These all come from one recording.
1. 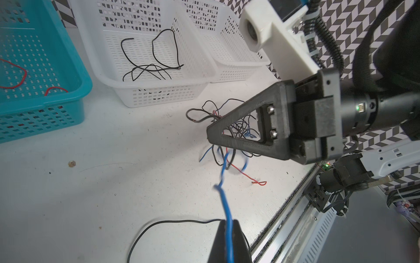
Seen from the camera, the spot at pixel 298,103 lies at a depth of 0.12m.
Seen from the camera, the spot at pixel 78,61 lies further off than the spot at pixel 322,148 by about 0.14m.
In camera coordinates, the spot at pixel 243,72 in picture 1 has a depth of 0.54m.
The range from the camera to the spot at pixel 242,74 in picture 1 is 0.56m.
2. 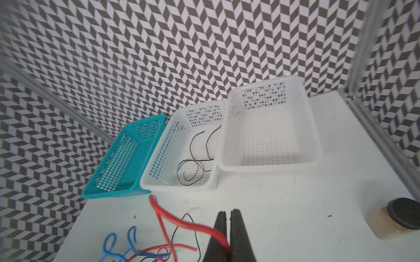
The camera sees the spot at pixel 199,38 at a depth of 0.45m.
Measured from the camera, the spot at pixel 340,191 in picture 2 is 0.36m away.
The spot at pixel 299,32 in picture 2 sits 0.43m from the camera.
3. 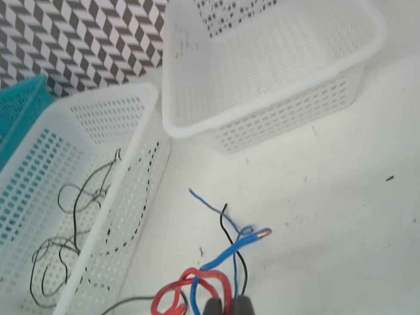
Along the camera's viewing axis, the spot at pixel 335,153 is 0.35m out.
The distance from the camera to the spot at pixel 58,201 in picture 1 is 0.24m.
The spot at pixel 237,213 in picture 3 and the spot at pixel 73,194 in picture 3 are 0.35m apart.
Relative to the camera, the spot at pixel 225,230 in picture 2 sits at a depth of 0.07m.
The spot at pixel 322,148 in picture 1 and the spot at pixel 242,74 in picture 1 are 0.50m apart.
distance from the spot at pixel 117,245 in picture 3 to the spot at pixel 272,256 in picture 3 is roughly 0.19m
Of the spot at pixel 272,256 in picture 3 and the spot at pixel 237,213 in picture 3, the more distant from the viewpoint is the spot at pixel 237,213 in picture 3.
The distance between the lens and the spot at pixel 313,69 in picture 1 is 0.13m.
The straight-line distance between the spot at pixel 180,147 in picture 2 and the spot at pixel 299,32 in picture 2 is 0.57m.
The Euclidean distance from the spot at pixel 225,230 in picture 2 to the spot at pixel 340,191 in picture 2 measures 0.42m.
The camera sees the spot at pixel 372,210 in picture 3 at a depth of 0.29m.
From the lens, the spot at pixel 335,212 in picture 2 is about 0.33m away.
